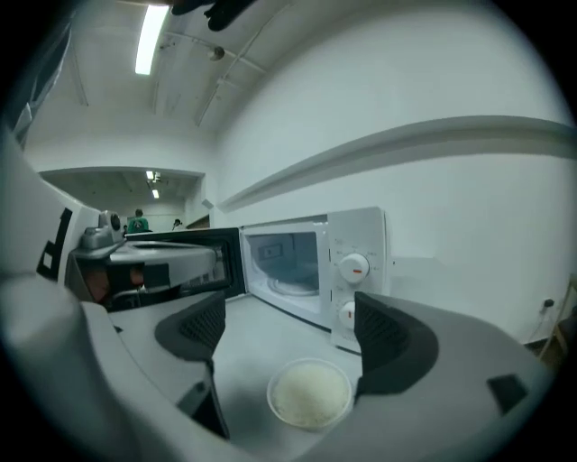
Determine the distance from the point at (276, 115) to the point at (370, 255). [inches]
Answer:
The straight-line distance between the point at (276, 115) and the point at (370, 255) is 58.3 inches.
Determine the distance from the point at (194, 170) to the point at (321, 346). [inches]
Answer:
The straight-line distance between the point at (194, 170) and the point at (321, 346) is 111.8 inches.
Determine the distance from the point at (397, 214) to the point at (272, 174). [inches]
Answer:
The straight-line distance between the point at (397, 214) and the point at (272, 174) is 40.0 inches.
Which one is farther, camera-wise: the point at (380, 246) or the point at (276, 115)?
Answer:
Measured from the camera, the farther of the point at (380, 246) and the point at (276, 115) is the point at (276, 115).
Between the point at (321, 346) and the point at (272, 174), which is at greater depth?
Answer:
Depth comparison of the point at (321, 346) and the point at (272, 174): the farther is the point at (272, 174).
Does the camera see the point at (370, 255) from a shorter distance than the point at (194, 170)?
Answer:
Yep
Let me know the depth of the point at (397, 214). [inches]
Answer:
The range from the camera to the point at (397, 214) is 26.7 inches.
